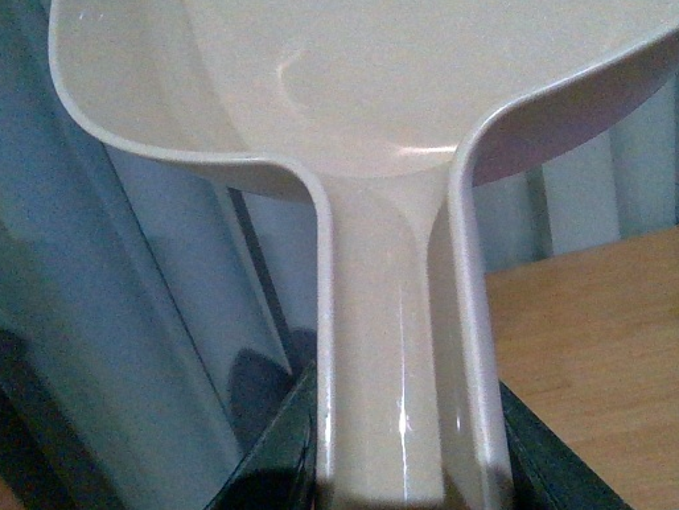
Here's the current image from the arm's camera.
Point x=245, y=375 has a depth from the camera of 0.752 meters.
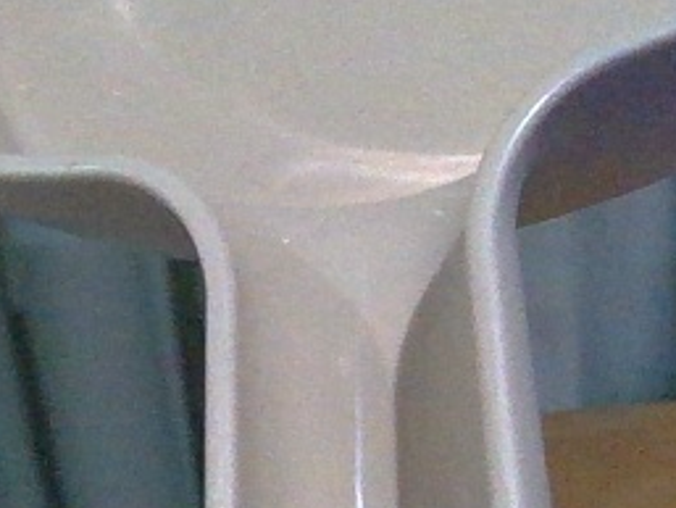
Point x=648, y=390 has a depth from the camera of 0.821 meters.
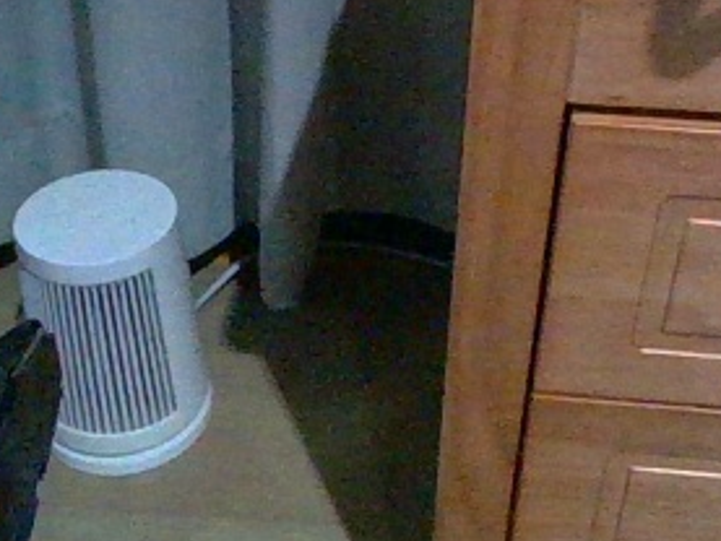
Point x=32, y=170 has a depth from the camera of 0.879 meters.
